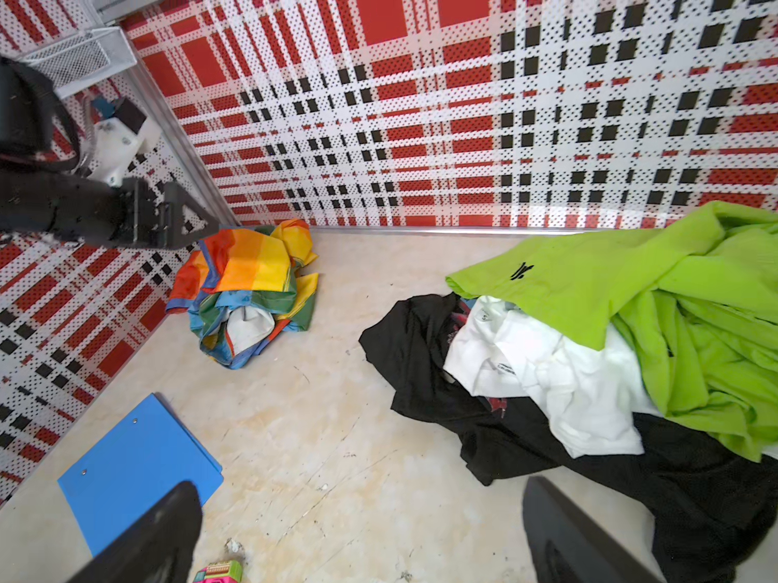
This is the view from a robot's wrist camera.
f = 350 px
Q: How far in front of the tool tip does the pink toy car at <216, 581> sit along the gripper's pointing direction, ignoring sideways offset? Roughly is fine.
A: The axial distance from the jaws to the pink toy car at <216, 581> is 140 mm.
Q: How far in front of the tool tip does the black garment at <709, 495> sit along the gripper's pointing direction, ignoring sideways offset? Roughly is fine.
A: The axial distance from the jaws to the black garment at <709, 495> is 129 mm.
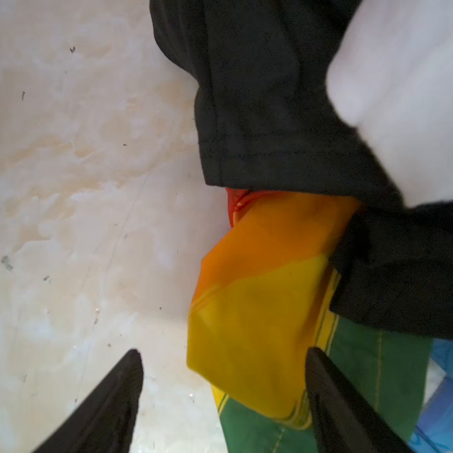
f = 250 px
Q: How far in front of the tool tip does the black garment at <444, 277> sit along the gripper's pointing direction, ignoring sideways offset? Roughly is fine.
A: The axial distance from the jaws to the black garment at <444, 277> is 14 mm.
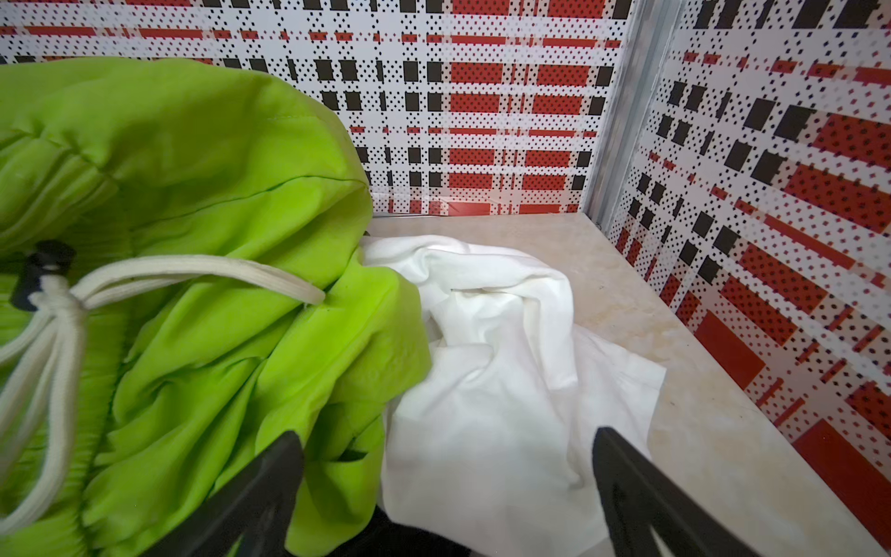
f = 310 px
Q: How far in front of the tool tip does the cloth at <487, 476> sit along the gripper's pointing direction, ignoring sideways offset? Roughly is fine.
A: The axial distance from the jaws to the cloth at <487, 476> is 44 mm.
